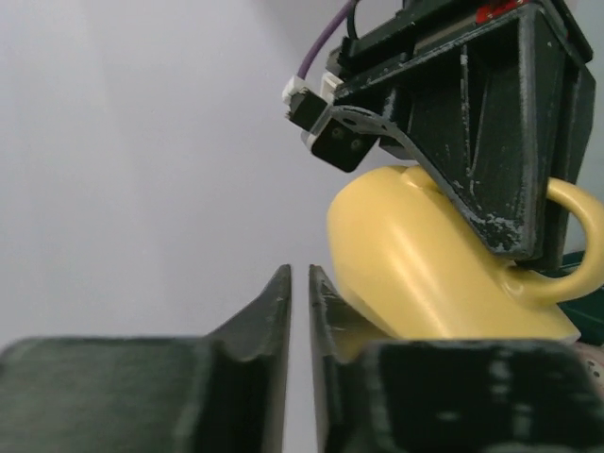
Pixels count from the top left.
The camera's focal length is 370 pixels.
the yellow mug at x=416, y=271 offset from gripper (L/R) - Right by 0.044 meters
